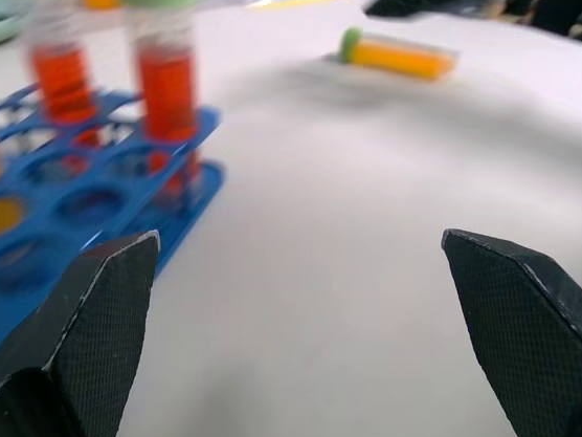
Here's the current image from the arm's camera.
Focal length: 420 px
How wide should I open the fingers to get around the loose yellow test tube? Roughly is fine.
3 centimetres
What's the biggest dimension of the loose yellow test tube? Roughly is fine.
11 centimetres
